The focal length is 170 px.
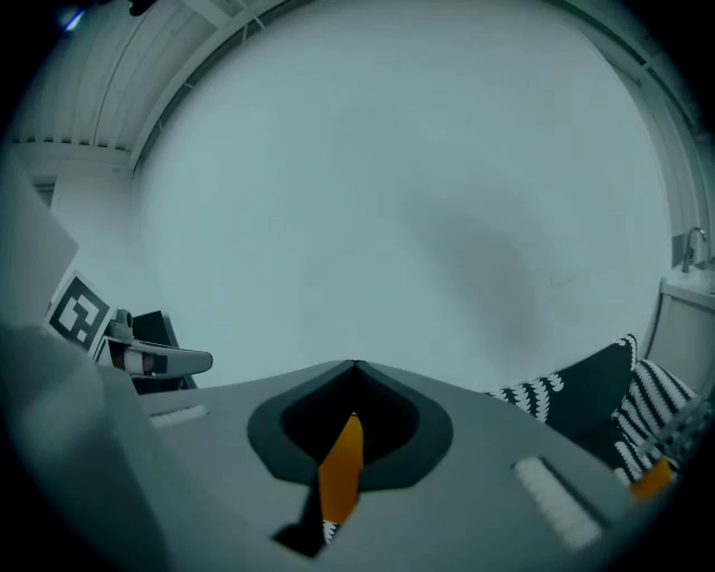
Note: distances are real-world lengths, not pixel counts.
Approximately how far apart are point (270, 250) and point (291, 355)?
0.36 m

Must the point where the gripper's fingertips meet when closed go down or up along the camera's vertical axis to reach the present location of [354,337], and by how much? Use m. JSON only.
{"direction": "down", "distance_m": 0.106}

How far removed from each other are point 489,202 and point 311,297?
1.706 feet

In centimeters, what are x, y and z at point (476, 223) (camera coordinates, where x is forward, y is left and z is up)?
(32.9, -27.0, 13.0)

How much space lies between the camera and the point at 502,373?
0.35 meters

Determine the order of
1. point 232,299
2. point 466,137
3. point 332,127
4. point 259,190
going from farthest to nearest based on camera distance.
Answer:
point 232,299, point 259,190, point 332,127, point 466,137

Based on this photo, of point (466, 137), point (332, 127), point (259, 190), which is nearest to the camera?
point (466, 137)

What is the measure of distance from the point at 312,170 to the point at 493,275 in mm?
535

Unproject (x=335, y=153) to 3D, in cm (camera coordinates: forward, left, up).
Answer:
(38.0, 5.9, 33.5)

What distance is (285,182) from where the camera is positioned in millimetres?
430

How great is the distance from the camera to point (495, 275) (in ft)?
1.10

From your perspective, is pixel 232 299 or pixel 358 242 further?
pixel 232 299

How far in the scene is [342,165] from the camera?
0.38 m

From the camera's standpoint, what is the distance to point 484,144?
0.28m

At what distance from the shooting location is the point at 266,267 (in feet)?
1.62

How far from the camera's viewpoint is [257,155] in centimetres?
44.0

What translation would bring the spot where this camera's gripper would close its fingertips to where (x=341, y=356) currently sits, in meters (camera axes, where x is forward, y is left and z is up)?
(0.369, 0.043, -0.173)

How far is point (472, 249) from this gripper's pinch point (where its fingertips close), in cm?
37.9

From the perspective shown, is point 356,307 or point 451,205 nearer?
point 451,205

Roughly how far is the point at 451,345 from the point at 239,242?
28.83 inches

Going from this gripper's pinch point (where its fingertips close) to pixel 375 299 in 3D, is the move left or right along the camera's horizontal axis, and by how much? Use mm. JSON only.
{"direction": "right", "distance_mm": 52}

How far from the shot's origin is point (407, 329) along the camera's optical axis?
1.353 ft

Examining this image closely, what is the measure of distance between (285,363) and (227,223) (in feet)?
1.83

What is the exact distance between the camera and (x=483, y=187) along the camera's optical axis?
0.31 metres

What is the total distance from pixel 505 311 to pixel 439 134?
463 mm

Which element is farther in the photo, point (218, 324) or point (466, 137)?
point (218, 324)

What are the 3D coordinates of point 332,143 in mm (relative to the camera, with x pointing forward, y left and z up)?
(377, 69, 369)
